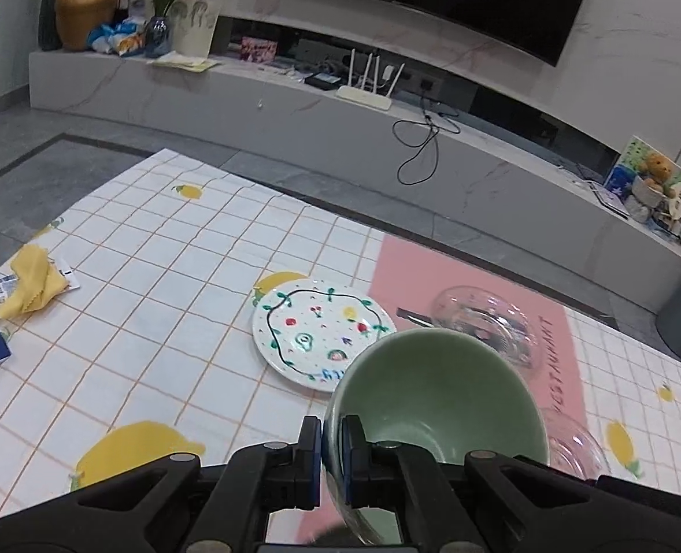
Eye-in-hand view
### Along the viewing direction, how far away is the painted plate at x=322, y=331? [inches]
17 in

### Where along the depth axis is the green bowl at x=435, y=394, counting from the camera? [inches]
7 in

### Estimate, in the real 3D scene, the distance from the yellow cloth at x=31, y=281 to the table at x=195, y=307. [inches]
7 in

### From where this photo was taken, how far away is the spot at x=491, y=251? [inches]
58 in

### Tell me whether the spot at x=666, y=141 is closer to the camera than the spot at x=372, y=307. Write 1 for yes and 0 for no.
0

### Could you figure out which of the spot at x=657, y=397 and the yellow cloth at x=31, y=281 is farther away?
The spot at x=657, y=397

